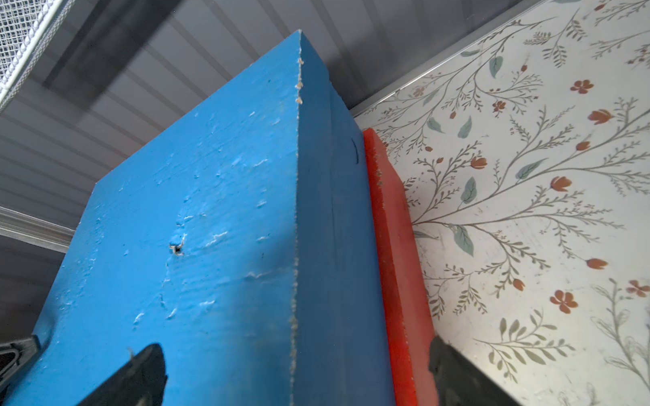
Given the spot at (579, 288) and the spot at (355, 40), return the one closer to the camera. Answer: The spot at (579, 288)
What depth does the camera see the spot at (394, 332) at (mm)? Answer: 197 mm
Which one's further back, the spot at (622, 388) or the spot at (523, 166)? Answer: The spot at (523, 166)
